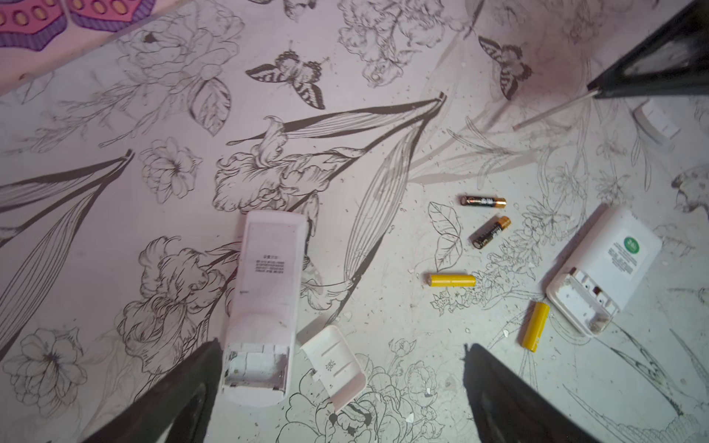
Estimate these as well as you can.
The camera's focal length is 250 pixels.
Judged by actual dimensions rather than image size, the smaller of the longer pale remote at pixel (265, 291) and the loose cover at pixel (333, 366) is the loose cover.
the on-screen vertical direction for getting the longer pale remote at pixel (265, 291) to the loose cover at pixel (333, 366) is down
